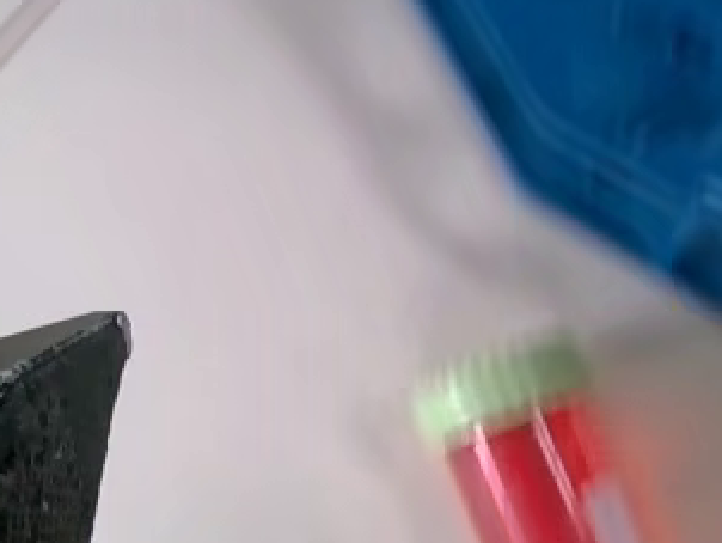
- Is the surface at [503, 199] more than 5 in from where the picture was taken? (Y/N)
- Y
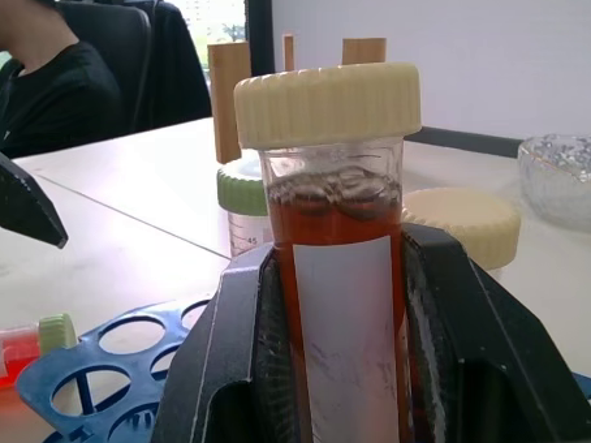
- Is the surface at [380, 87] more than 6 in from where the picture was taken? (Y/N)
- N
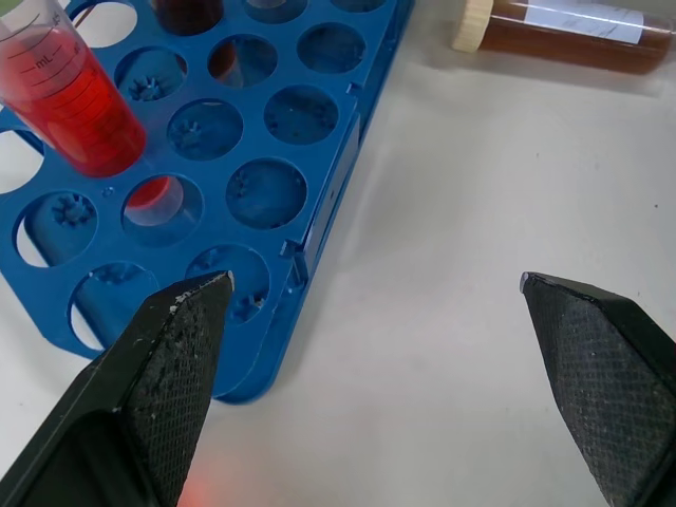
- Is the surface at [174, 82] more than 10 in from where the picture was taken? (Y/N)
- N
